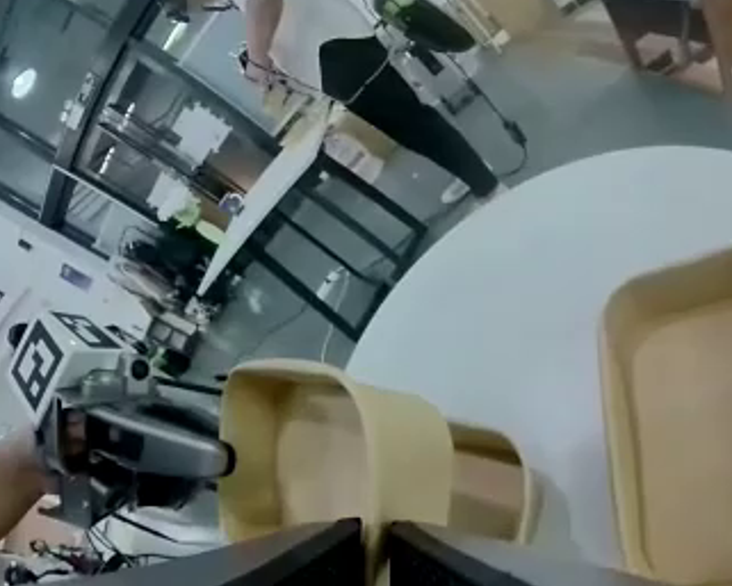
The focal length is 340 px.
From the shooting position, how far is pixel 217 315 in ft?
13.67

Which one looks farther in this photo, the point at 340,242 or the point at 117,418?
the point at 340,242

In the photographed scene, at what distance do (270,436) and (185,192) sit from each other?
1.27 metres

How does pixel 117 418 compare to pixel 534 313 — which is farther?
pixel 534 313

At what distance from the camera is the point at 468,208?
1.58 metres

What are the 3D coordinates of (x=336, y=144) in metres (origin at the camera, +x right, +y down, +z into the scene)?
(-0.221, -1.110, 2.554)

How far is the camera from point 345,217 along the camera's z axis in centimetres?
124.5

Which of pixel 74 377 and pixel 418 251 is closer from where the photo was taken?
pixel 74 377

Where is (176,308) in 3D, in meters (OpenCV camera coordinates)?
(-2.402, 0.141, 4.122)

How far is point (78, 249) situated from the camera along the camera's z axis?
362.7cm

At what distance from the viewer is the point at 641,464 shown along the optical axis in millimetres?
139

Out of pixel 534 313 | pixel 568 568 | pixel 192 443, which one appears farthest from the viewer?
pixel 534 313

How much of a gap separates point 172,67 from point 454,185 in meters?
3.08

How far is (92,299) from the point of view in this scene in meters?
3.88

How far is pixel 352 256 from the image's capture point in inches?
85.04

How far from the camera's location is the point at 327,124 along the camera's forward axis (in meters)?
1.11

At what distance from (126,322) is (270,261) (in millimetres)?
4004

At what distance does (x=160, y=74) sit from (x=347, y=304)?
314.3 centimetres

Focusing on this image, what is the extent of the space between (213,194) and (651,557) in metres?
4.23

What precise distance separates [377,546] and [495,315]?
0.770 feet

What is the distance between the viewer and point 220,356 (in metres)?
3.24

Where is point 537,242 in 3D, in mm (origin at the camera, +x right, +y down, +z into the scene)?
(154, -49, 299)

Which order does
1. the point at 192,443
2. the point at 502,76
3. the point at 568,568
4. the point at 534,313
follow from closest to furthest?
1. the point at 568,568
2. the point at 192,443
3. the point at 534,313
4. the point at 502,76
